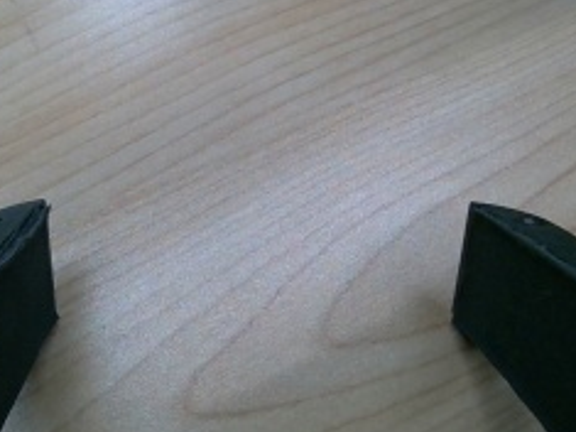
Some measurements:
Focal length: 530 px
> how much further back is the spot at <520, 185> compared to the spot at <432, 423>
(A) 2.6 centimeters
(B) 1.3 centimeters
(A)
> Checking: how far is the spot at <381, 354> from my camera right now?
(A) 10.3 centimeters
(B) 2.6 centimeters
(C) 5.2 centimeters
(A)
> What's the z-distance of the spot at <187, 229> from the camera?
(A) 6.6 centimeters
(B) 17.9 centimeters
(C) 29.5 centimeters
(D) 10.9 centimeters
(D)
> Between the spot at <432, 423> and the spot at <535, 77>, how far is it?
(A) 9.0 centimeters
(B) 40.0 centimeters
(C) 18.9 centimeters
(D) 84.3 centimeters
(A)
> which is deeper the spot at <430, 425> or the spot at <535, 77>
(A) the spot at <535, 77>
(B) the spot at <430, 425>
(A)
